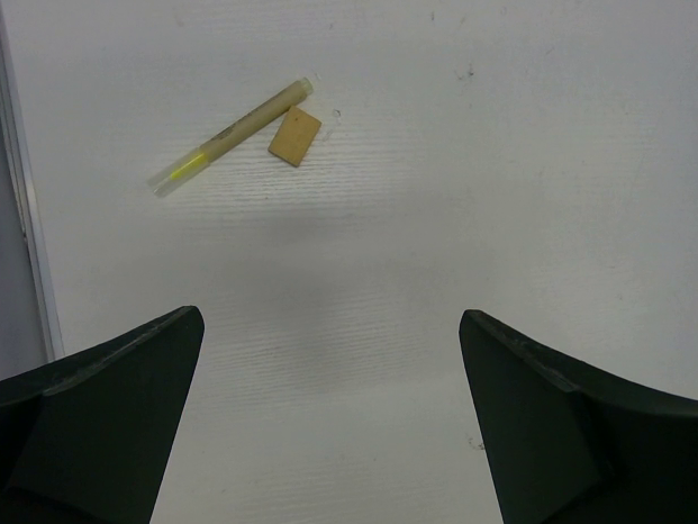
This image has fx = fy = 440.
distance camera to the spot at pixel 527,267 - 33 centimetres
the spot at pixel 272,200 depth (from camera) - 29 centimetres
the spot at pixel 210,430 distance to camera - 30 centimetres
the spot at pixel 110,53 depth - 27 centimetres
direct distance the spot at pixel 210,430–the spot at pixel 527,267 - 26 centimetres
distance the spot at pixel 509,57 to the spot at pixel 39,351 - 38 centimetres
